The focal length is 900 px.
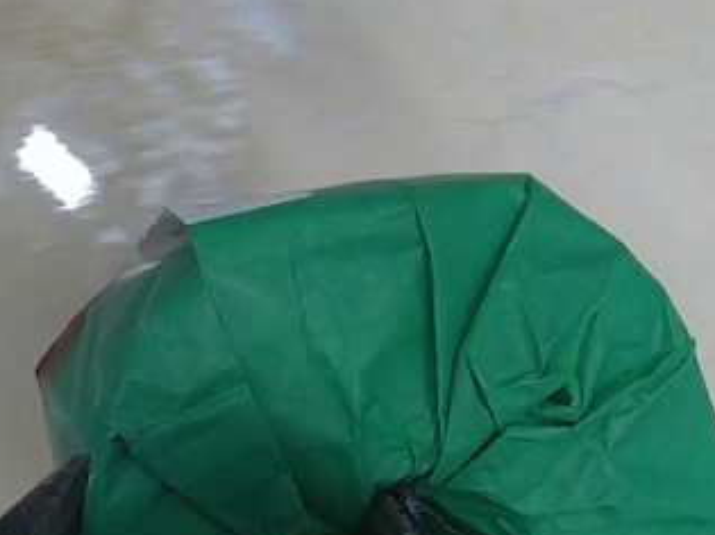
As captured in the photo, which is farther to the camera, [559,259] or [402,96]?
[402,96]

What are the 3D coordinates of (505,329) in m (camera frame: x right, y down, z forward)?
(0.021, 0.009, 0.134)

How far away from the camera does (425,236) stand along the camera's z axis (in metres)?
0.135

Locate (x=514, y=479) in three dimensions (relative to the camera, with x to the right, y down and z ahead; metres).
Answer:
(0.023, 0.031, 0.133)

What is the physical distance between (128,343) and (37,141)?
0.152 metres

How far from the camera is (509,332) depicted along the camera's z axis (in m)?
0.135

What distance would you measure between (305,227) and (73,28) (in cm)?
16.3

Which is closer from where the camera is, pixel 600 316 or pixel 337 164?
pixel 600 316

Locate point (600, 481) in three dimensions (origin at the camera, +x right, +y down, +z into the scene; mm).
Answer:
(36, 32, 136)

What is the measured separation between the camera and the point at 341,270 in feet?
0.433

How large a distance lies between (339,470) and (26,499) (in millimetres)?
43

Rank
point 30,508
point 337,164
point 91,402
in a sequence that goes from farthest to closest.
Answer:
point 337,164
point 91,402
point 30,508

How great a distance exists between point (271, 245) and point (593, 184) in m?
0.192

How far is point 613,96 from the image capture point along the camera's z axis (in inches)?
11.98

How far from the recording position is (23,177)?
0.836ft

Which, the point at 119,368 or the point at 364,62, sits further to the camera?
the point at 364,62

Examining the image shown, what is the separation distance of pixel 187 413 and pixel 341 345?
24 millimetres

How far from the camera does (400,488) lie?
0.122 metres

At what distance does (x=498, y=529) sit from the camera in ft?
0.431

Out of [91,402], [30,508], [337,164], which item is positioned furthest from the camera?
[337,164]

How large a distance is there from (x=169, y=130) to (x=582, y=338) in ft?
0.540

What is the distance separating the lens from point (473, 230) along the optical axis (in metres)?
0.137

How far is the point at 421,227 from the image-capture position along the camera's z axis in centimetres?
13.6
